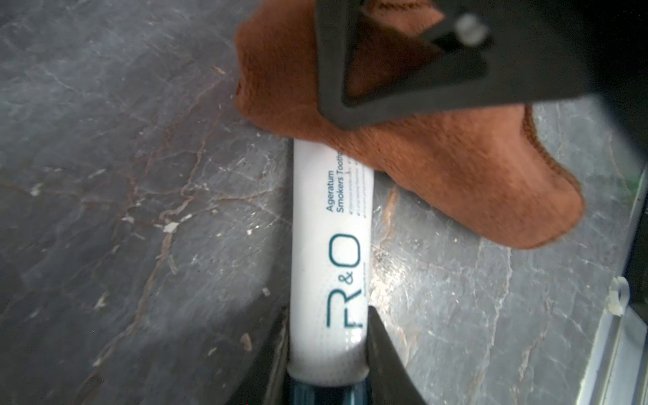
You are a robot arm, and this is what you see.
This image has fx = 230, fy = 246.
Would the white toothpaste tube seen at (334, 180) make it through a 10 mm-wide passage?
no
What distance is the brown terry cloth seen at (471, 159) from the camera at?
90 mm
